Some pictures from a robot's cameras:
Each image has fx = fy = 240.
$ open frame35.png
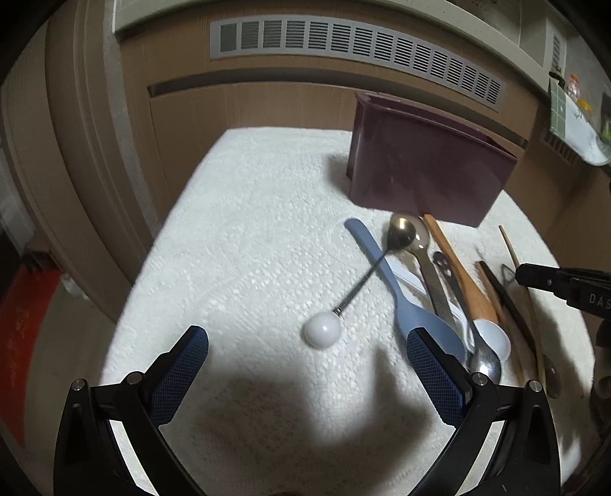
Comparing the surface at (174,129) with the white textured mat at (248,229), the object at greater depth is the surface at (174,129).
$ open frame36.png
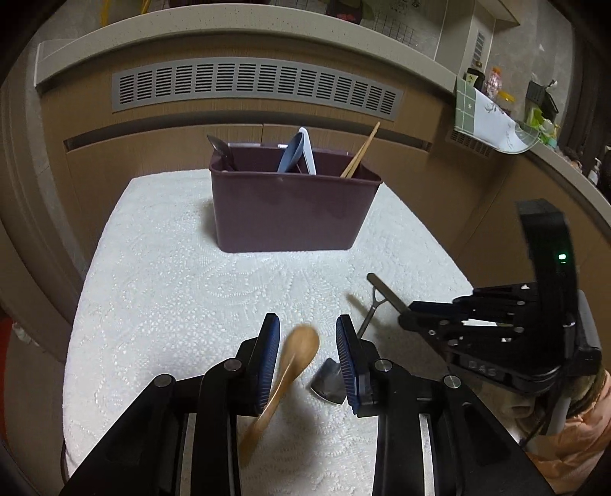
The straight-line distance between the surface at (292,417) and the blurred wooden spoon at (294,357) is 5.5 centimetres.
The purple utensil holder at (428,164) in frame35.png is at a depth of 18.6 centimetres.
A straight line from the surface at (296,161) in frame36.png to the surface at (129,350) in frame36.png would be 26.5 centimetres long.
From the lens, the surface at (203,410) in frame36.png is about 5.0 centimetres away.
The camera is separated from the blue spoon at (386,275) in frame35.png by 17.2 centimetres.
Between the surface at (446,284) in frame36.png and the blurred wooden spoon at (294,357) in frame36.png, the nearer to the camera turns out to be the blurred wooden spoon at (294,357) in frame36.png.
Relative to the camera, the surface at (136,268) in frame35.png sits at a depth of 48.4 centimetres.
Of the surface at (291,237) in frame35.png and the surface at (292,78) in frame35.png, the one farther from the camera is the surface at (292,78) in frame35.png.
